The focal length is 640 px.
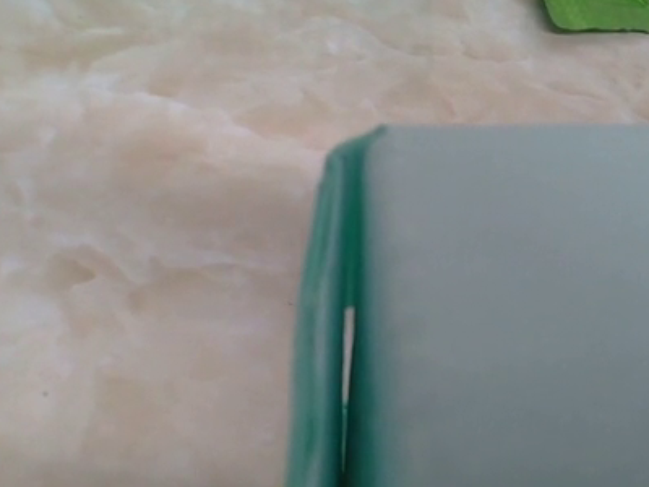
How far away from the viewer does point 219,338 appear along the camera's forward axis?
0.182 m

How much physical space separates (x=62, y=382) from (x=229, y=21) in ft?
0.519

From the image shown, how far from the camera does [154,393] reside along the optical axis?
6.73 inches

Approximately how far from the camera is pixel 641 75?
27.6 cm

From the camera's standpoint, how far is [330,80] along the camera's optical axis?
0.817 ft

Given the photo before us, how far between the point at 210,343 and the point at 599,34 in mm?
225

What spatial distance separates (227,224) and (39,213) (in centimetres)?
5.8

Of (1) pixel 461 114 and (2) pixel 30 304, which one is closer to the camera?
(2) pixel 30 304

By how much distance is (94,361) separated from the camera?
174 millimetres

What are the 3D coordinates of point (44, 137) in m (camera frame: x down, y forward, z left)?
(-0.035, 0.216, 0.093)

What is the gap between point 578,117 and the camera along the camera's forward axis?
0.255 meters

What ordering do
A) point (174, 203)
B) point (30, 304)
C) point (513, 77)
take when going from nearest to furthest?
point (30, 304) → point (174, 203) → point (513, 77)

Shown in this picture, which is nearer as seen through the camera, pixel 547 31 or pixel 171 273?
pixel 171 273

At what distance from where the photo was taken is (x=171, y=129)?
225mm

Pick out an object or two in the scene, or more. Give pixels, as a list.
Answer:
- box [596,393]

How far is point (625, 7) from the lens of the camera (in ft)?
0.957

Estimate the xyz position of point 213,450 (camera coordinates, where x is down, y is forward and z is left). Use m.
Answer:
(0.054, 0.164, 0.029)

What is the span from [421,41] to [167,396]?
0.587 feet
